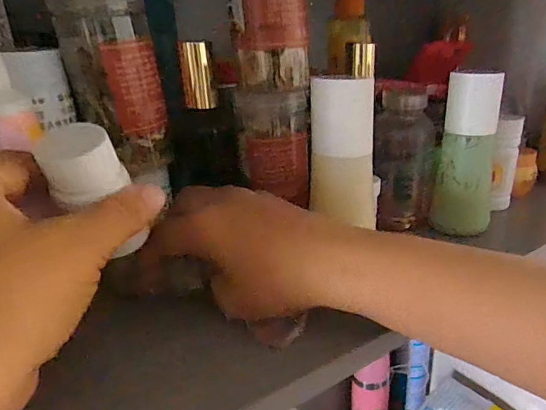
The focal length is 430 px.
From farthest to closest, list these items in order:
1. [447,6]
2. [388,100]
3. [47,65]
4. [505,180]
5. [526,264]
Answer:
[447,6] → [505,180] → [388,100] → [47,65] → [526,264]

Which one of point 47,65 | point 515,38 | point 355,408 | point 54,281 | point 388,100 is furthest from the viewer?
point 355,408

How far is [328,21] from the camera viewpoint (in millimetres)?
436

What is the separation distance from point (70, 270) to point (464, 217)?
0.990 feet

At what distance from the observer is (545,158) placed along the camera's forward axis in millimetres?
502

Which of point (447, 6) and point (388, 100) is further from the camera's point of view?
point (447, 6)

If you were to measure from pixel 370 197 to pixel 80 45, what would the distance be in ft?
0.717

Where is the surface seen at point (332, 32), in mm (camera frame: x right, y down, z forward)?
(61, -168, 436)

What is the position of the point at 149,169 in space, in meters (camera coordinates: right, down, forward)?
(-0.090, -0.026, 0.352)

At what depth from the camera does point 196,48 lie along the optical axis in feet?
1.114

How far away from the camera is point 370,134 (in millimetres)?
301

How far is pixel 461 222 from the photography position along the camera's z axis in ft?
1.177

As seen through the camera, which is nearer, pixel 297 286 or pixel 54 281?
pixel 54 281

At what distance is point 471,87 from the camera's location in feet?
1.100

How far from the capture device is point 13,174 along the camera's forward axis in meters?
0.208

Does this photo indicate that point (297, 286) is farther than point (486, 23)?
No

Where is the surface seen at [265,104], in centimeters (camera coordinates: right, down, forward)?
(-0.4, -7.6, 34.5)

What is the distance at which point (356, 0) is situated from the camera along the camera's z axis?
41.9 centimetres

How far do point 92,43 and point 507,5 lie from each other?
49.0cm

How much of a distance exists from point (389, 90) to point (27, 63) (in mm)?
258

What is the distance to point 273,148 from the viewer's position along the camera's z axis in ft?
1.159

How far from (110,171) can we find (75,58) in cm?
13.9

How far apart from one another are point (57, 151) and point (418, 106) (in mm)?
270
